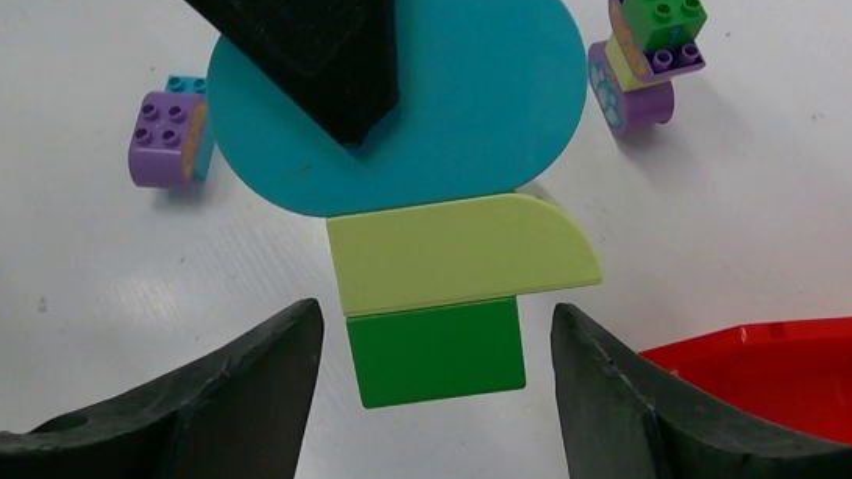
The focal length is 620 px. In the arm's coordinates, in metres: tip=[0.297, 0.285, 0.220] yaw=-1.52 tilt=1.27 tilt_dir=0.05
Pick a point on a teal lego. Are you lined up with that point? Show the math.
Teal lego: at (486, 114)
Where the gripper would land if lowered vertically: (433, 316)
Gap right in the picture ≈ 0.011 m
Gap up in the picture ≈ 0.017 m
Picture right, in the arm's axes = (cos(yaw), sin(yaw)) = (cos(-1.52), sin(-1.52)) = (0.051, -0.999)
Picture up, in the arm's axes = (-sin(yaw), cos(yaw)) = (0.999, 0.051)
Move = gap right × picture right + gap up × picture up = 0.011 × (0.051, -0.999) + 0.017 × (0.999, 0.051) = (0.018, -0.010) m
Target = tip + move = (0.297, 0.285) + (0.018, -0.010) = (0.315, 0.275) m
Distance to move = √(0.018² + (-0.010)²) = 0.021 m
Lined up (within 0.02 m)? 0.021 ≥ 0.02, so no
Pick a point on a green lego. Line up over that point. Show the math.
Green lego: at (663, 10)
Where the gripper would land if lowered vertically: (433, 316)
Gap right in the picture ≈ 0.112 m
Gap up in the picture ≈ 0.191 m
Picture right, in the arm's axes = (cos(yaw), sin(yaw)) = (cos(-1.52), sin(-1.52)) = (0.051, -0.999)
Picture up, in the arm's axes = (-sin(yaw), cos(yaw)) = (0.999, 0.051)
Move = gap right × picture right + gap up × picture up = 0.112 × (0.051, -0.999) + 0.191 × (0.999, 0.051) = (0.197, -0.102) m
Target = tip + move = (0.297, 0.285) + (0.197, -0.102) = (0.494, 0.183) m
Distance to move = √(0.197² + (-0.102)²) = 0.222 m
Already lined up (within 0.02 m)? 0.222 ≥ 0.02, so no
